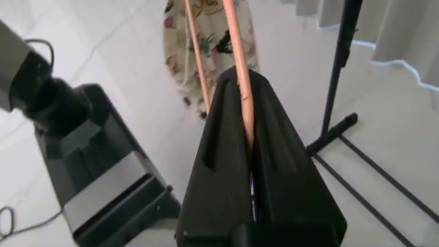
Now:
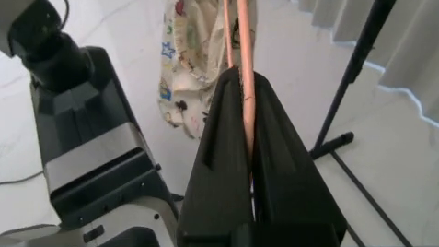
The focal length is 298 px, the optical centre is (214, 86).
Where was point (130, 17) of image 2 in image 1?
[119, 42]
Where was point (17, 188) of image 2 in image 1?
[41, 231]
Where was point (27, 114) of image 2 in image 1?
[37, 157]
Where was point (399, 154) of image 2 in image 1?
[405, 125]
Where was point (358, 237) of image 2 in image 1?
[379, 213]
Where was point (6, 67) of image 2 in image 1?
[7, 116]
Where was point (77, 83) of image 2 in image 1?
[79, 123]
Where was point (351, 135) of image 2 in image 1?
[354, 116]
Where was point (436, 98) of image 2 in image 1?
[430, 63]
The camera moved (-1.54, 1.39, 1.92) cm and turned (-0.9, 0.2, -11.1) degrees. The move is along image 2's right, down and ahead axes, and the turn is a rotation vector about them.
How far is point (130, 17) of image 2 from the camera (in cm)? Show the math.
Same point in image 1: (119, 42)
Lens distortion: small
Corrected for the turn = (119, 42) rotated by (0.9, -0.2, 11.1) degrees = (128, 20)
Disparity in y = 20 − 17 = 3 px, too small to triangulate
Depth by eye ≈ 183.0 cm
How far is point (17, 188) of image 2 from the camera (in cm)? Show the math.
Same point in image 1: (41, 231)
Lens distortion: small
Corrected for the turn = (41, 231) rotated by (0.9, -0.2, 11.1) degrees = (17, 190)
Disparity in y = 190 − 188 = 2 px, too small to triangulate
Depth by eye ≈ 113.9 cm
